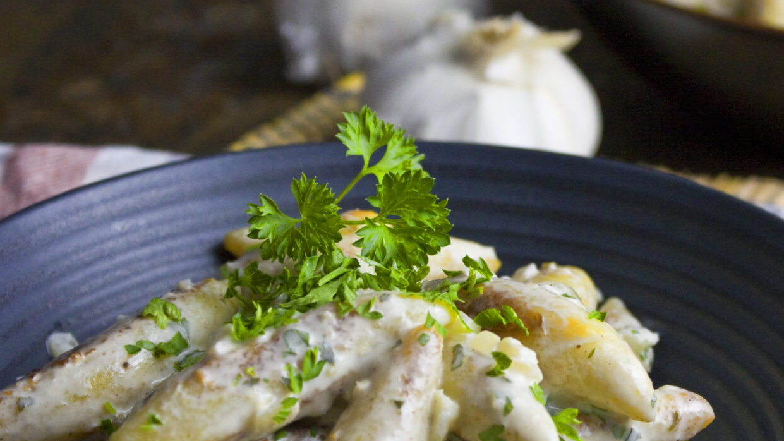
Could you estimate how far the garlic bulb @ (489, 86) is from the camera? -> 46.7 centimetres
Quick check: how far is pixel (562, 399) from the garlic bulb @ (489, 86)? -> 17.4 centimetres
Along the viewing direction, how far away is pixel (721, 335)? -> 34.1 centimetres
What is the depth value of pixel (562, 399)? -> 31.0 centimetres
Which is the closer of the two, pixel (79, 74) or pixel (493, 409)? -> pixel (493, 409)
